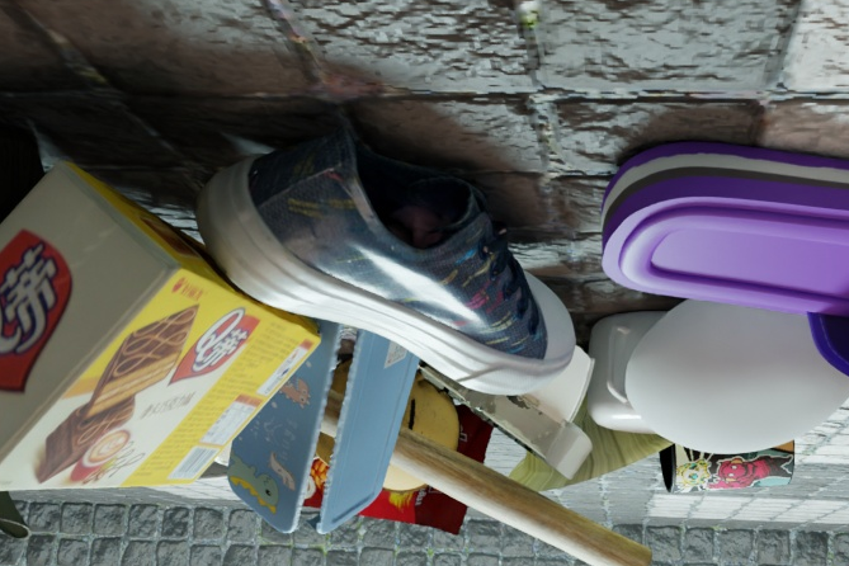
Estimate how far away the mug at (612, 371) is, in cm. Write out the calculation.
Edge pixels: (631, 312), (619, 431)
True span across the view ≈ 7.9 cm
Span in pixels = √((631 − 619)² + (431 − 312)²) = 120 px
Focal length ≈ 1160 px
Depth = focal length × true span ÷ span in pixels = 1160 × 7.9 ÷ 120 = 76.4 cm
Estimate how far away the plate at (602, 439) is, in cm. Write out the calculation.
Edge pixels: (525, 485), (654, 434)
True span across the view ≈ 10.7 cm
Span in pixels = √((654 − 525)² + (485 − 434)²) = 139 px
Depth = focal length × true span ÷ span in pixels = 1160 × 10.7 ÷ 139 = 89.3 cm
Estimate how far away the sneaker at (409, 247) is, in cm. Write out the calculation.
Edge pixels: (203, 190), (574, 345)
True span across the view ≈ 18.6 cm
Span in pixels = √((574 − 203)² + (345 − 190)²) = 402 px
Depth = focal length × true span ÷ span in pixels = 1160 × 18.6 ÷ 402 = 53.7 cm
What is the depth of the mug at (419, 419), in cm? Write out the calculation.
Edge pixels: (324, 423), (452, 451)
True span across the view ≈ 10.7 cm
Span in pixels = √((452 − 324)² + (451 − 423)²) = 131 px
Depth = focal length × true span ÷ span in pixels = 1160 × 10.7 ÷ 131 = 94.7 cm
